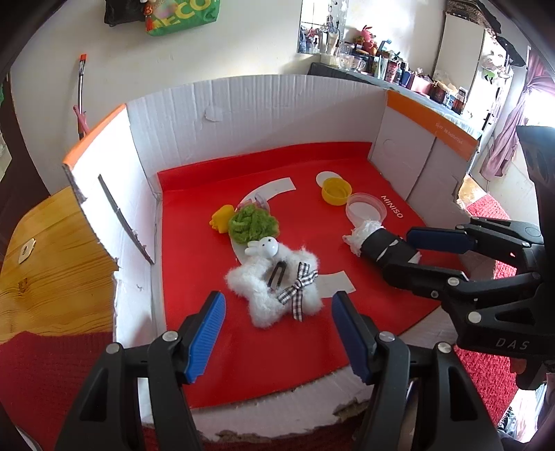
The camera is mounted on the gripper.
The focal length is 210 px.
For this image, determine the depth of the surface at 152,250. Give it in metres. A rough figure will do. 0.15 metres
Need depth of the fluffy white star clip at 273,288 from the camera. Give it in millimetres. 131 millimetres
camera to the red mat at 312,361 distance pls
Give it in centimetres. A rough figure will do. 11 centimetres
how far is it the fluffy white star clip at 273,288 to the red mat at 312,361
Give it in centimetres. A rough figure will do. 5 centimetres
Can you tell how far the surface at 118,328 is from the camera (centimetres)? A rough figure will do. 8 centimetres
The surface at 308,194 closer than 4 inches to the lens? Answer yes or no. No
